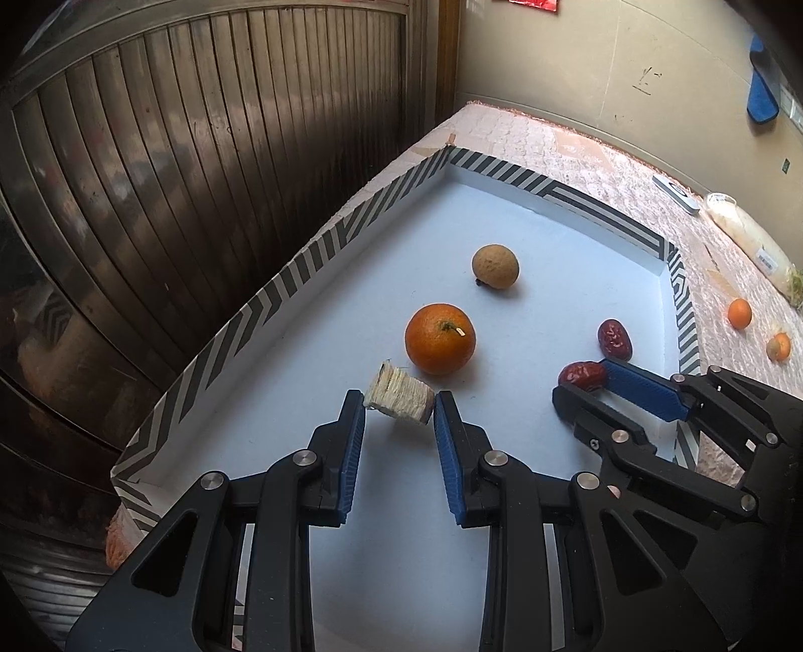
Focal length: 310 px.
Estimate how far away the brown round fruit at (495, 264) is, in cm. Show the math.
Actual size ≈ 2.7 cm
Edges: (495, 243), (495, 290)
Size in pixels = 290 − 243 = 47 px
Depth = focal length × actual size ÷ size in pixels = 310 × 2.7 ÷ 47 = 17.8 cm
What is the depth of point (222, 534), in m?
0.052
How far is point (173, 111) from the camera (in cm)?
14.4
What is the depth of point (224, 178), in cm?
22.9
